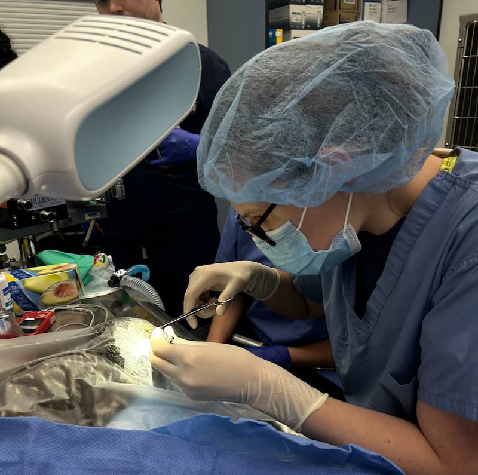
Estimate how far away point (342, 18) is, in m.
3.197
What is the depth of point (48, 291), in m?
1.263
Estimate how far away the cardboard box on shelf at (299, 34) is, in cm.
304.3
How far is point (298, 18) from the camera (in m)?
3.020
